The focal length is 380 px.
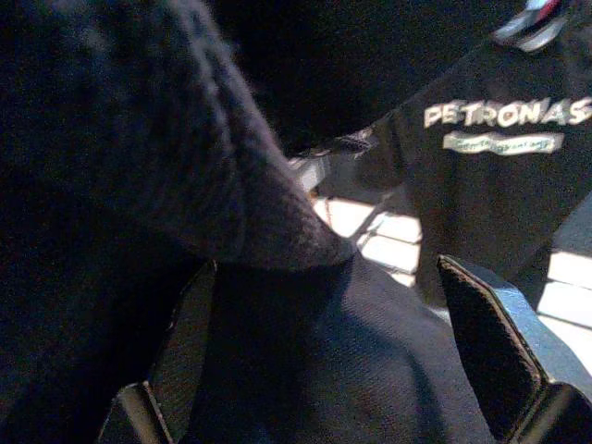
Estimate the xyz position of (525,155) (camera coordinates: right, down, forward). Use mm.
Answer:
(385, -100, 635)

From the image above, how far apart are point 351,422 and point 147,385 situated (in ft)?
0.23

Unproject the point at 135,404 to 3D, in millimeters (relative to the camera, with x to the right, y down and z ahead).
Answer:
(-28, 33, 64)

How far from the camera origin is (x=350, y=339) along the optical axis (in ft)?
0.41

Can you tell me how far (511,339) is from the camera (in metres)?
0.07

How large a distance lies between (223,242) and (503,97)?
2.174 ft

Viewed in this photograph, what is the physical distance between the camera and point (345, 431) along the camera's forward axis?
0.11 m

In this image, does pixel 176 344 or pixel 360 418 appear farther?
pixel 360 418

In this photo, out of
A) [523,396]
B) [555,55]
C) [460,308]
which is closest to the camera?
[523,396]

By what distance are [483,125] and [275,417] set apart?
0.65 meters

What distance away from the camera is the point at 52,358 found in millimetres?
70

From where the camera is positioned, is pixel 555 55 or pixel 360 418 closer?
pixel 360 418

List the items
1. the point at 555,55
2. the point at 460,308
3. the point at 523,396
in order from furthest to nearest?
the point at 555,55 > the point at 460,308 > the point at 523,396

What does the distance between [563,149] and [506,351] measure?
2.270 ft

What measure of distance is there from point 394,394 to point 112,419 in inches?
3.33

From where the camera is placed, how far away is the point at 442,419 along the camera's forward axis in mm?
113

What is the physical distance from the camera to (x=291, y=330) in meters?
0.12

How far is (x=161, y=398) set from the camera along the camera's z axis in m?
0.07

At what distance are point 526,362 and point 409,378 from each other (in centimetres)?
5.6

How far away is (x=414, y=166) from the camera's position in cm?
71.8

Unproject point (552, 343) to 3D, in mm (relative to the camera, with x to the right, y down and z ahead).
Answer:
(50, 25, 74)

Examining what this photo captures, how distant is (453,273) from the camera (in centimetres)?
10.3

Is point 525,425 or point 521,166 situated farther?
point 521,166
